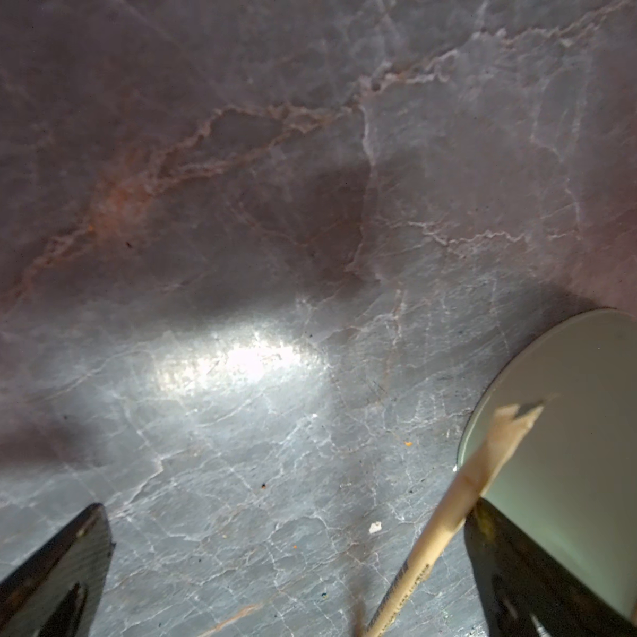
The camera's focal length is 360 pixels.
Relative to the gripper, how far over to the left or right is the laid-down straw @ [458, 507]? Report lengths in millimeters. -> right 44mm
